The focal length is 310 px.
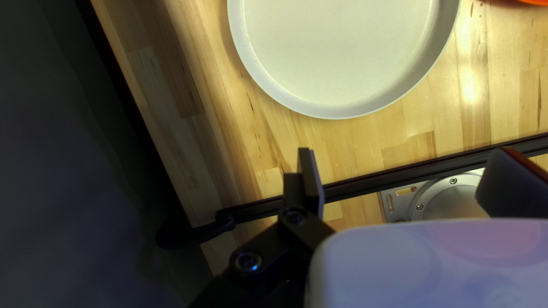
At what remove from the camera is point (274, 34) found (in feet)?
1.164

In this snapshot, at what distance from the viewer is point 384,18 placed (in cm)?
34.8

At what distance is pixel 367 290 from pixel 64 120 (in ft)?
1.461

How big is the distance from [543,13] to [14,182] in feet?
1.981

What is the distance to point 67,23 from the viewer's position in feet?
1.411

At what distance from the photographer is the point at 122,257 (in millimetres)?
409

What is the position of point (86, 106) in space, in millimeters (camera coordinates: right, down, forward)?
(-265, -78, 433)

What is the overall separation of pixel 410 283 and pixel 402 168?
37.7 cm

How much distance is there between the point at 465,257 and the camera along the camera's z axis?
0.069m

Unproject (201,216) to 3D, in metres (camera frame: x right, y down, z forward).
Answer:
(-0.107, 0.082, 0.451)

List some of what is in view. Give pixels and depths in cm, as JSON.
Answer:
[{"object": "white plate", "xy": [342, 51], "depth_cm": 36.0}]

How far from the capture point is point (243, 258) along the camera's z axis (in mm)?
94

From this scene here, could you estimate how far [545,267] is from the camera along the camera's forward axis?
6.6cm

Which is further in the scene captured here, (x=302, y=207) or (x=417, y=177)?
(x=417, y=177)

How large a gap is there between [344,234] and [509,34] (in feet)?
1.341

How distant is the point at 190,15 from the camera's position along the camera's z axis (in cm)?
35.5

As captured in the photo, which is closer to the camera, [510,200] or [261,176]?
[510,200]

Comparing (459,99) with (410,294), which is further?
(459,99)
